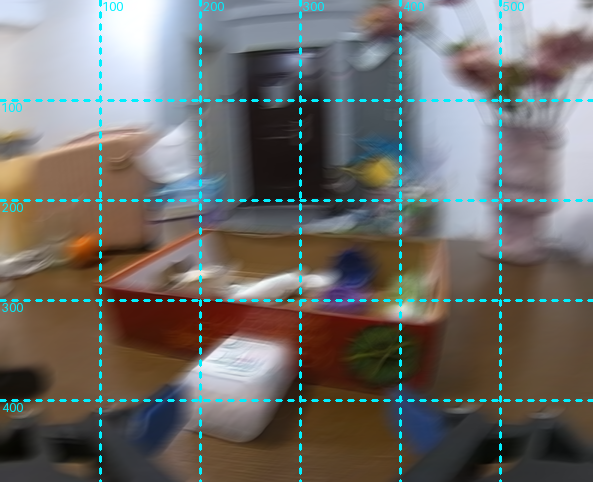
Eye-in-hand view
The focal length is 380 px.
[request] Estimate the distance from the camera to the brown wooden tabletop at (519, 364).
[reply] Approx. 0.310 metres
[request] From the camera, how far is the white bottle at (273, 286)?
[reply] Approx. 0.451 metres
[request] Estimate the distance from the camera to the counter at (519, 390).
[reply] Approx. 0.274 metres
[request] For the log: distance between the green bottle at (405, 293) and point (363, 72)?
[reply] Approx. 2.925 metres
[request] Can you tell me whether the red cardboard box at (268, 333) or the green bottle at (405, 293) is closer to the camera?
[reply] The red cardboard box
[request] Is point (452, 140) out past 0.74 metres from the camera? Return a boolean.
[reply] True
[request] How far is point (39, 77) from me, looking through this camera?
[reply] Approx. 2.702 metres
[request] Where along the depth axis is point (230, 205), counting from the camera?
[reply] Approx. 4.658 metres
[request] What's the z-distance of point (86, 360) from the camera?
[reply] Approx. 0.342 metres
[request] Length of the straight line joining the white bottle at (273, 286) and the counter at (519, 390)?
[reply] Approx. 0.294 metres
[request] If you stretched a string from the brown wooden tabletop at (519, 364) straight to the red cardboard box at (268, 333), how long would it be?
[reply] Approx. 0.244 metres
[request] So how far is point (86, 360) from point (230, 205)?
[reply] Approx. 4.391 metres
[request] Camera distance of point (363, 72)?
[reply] Approx. 2.907 metres
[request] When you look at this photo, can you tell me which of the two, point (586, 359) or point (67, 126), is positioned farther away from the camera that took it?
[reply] Point (67, 126)
